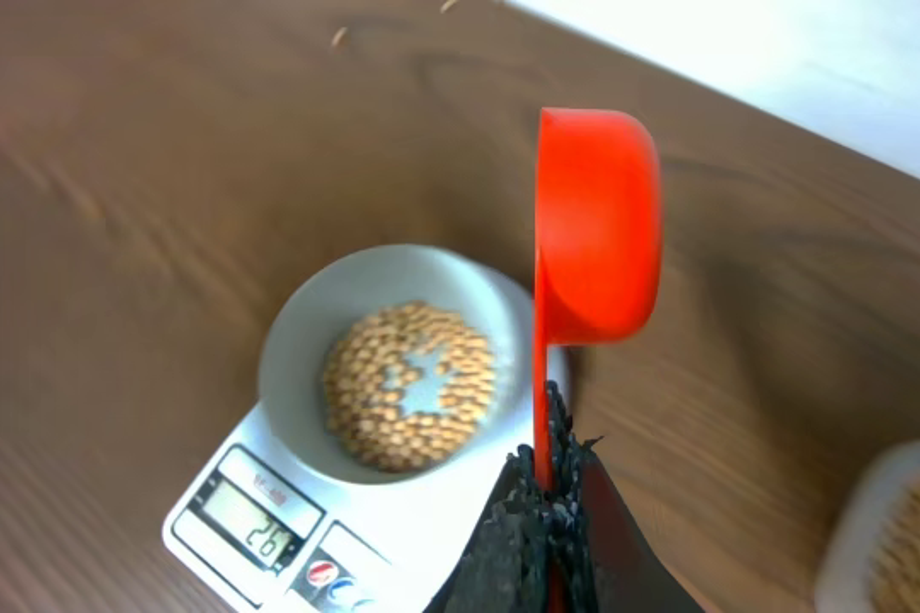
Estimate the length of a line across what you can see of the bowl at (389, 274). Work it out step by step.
Physical span ~ 12.1 cm
Edge pixels: (271, 426), (508, 301)
Apparent span = sqrt((508 - 271)**2 + (426 - 301)**2) = 268 px
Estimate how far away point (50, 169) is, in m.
0.412
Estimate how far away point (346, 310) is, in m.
0.297
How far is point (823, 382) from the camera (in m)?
0.337
